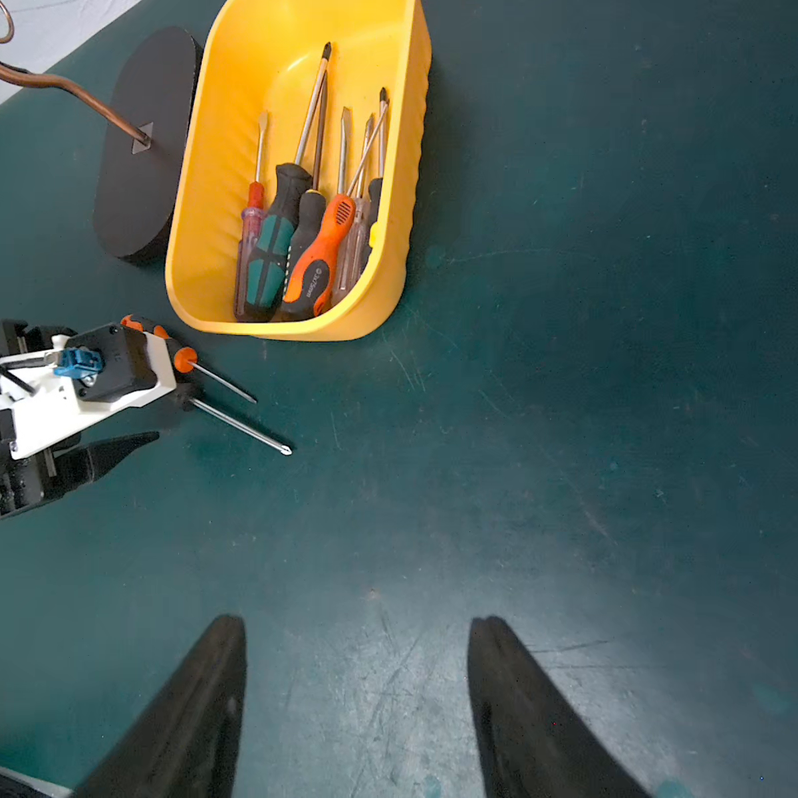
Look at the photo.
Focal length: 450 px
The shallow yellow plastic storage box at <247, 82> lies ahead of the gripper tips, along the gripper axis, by 360 millimetres.
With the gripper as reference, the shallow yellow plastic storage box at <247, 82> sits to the left.
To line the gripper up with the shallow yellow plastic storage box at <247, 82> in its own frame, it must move 136 millimetres up.
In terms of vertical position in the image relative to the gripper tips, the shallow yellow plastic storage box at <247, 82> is further up.
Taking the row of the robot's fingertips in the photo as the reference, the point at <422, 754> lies below it.
